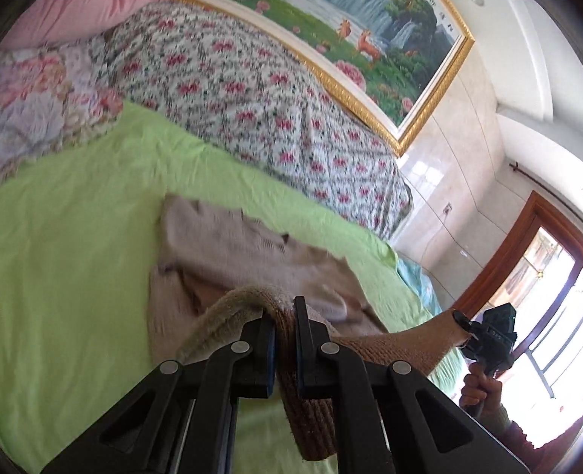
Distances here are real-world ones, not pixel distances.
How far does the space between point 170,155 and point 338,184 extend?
55.1 centimetres

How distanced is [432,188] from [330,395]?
5.273ft

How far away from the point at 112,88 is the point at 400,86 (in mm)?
1134

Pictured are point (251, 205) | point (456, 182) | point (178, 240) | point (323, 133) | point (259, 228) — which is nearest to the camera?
point (178, 240)

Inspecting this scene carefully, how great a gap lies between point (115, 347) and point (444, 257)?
2386 mm

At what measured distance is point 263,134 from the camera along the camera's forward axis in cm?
58.7

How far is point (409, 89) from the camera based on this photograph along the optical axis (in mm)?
866

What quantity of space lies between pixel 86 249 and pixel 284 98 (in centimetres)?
57.5

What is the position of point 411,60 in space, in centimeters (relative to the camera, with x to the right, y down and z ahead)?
(58.9, -85.8, 77.3)

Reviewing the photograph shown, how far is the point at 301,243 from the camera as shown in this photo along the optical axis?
0.622m

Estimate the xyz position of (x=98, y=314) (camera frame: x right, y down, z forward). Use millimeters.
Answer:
(-195, 78, 165)

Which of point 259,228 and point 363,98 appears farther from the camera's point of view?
point 363,98

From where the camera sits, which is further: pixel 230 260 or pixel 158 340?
pixel 230 260

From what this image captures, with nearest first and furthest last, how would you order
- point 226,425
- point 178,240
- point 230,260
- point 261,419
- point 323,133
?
point 226,425 < point 261,419 < point 178,240 < point 230,260 < point 323,133

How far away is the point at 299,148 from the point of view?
0.652 meters

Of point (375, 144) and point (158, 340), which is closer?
point (158, 340)

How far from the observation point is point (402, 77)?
0.822 meters

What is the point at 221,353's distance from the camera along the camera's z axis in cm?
7.3

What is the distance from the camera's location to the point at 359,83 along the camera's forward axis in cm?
79.6

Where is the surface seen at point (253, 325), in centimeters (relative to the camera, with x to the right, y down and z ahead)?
(-1.7, 3.9, 9.6)

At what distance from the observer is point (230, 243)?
418 millimetres

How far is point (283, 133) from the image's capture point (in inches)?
23.77

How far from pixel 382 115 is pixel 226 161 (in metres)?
0.762
